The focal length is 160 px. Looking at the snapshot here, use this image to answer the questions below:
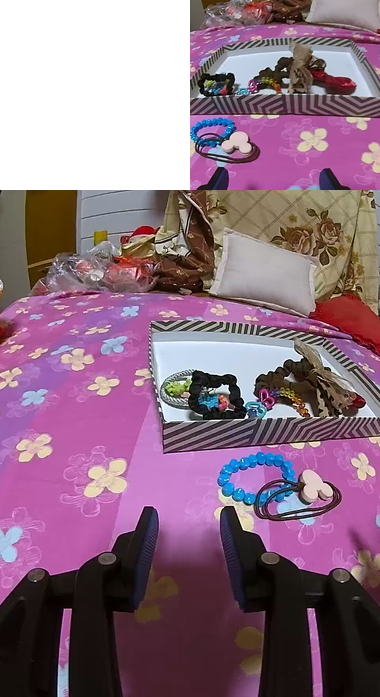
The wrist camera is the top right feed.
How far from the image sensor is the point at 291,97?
19.9 centimetres

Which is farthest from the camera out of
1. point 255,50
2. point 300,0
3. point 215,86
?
point 300,0

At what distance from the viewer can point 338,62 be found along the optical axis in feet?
1.109

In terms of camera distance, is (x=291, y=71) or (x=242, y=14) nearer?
(x=291, y=71)

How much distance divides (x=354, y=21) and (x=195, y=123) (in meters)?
0.801

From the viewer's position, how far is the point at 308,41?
14.75 inches

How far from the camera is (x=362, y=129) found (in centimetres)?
19.4

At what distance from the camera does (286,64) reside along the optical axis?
26.7 centimetres

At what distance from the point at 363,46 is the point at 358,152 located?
1.243 ft

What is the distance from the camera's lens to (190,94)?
0.870 feet

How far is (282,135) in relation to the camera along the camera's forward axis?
7.74 inches

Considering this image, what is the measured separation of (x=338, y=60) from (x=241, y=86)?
0.214 m

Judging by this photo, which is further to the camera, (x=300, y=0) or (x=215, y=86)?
(x=300, y=0)

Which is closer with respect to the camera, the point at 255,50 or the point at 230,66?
the point at 230,66

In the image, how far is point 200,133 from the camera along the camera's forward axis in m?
0.208

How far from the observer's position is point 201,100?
217mm

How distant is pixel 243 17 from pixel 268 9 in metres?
0.153

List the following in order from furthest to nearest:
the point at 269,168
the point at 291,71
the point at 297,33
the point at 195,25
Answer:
the point at 195,25, the point at 297,33, the point at 291,71, the point at 269,168

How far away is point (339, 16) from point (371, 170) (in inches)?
30.57

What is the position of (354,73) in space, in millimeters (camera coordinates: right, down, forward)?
(136, -47, 299)

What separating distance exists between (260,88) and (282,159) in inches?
5.55

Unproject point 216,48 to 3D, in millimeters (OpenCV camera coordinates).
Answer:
(-234, -172, 515)

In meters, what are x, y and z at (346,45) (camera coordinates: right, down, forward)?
(0.150, -0.128, 0.365)
